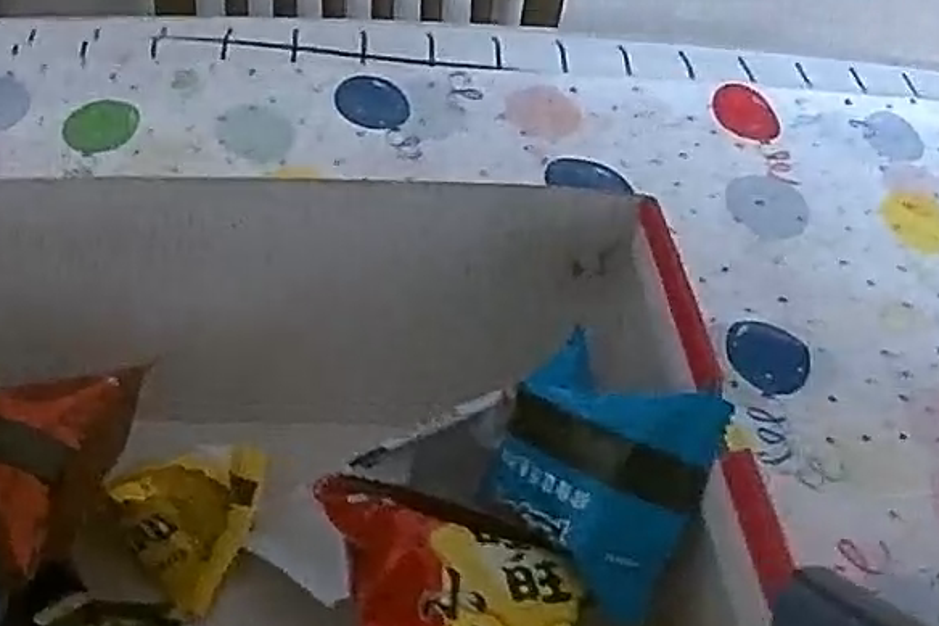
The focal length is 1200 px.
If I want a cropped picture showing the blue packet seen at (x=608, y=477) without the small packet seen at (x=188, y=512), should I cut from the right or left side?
left
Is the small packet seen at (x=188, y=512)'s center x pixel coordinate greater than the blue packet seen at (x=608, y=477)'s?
no
